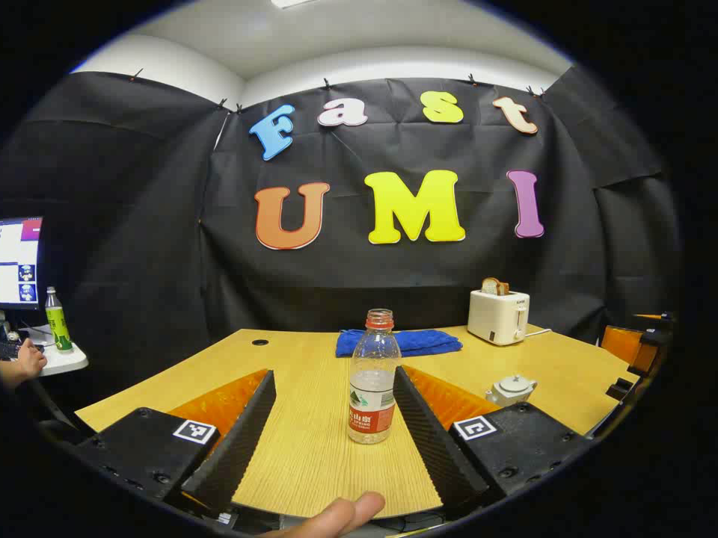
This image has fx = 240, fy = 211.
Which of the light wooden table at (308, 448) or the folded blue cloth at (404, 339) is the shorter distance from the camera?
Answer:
light wooden table
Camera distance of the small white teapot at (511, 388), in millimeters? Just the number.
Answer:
225
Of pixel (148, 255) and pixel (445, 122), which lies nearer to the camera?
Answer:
pixel (148, 255)
